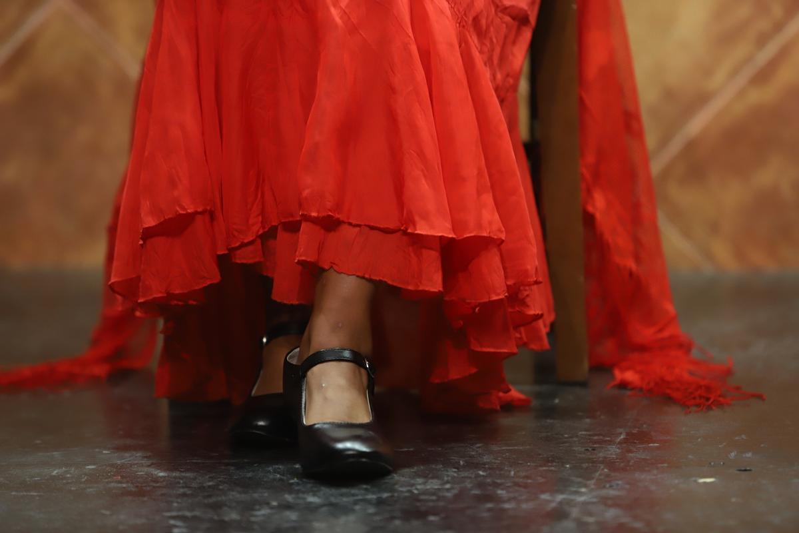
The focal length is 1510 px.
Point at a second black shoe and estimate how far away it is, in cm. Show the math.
Pixel: (267, 407)
Opposite edges: (259, 445), (286, 322)
Size in pixels = √((286 - 259)² + (445 - 322)²) = 126 px
Actual size ≈ 12.4 cm
Depth = focal length × actual size / size in pixels = 1510 × 12.4 / 126 = 148.6 cm
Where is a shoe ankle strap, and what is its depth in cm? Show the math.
Pixel: (338, 357)
Opposite edges: (303, 360), (371, 363)
Size in pixels = √((371 - 303)² + (363 - 360)²) = 68 px
Actual size ≈ 6.2 cm
Depth = focal length × actual size / size in pixels = 1510 × 6.2 / 68 = 137.7 cm
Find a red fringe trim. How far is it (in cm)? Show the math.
Pixel: (680, 379)
Opposite edges: (612, 368), (764, 395)
Size in pixels = √((764 - 612)² + (395 - 368)²) = 154 px
Actual size ≈ 17.7 cm
Depth = focal length × actual size / size in pixels = 1510 × 17.7 / 154 = 173.6 cm
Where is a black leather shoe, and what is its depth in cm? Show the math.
Pixel: (335, 436)
Opposite edges: (297, 349), (361, 477)
Size in pixels = √((361 - 297)² + (477 - 349)²) = 143 px
Actual size ≈ 12.7 cm
Depth = focal length × actual size / size in pixels = 1510 × 12.7 / 143 = 134.1 cm
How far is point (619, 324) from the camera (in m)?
1.880
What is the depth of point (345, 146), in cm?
139.6
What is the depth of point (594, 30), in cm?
183.1
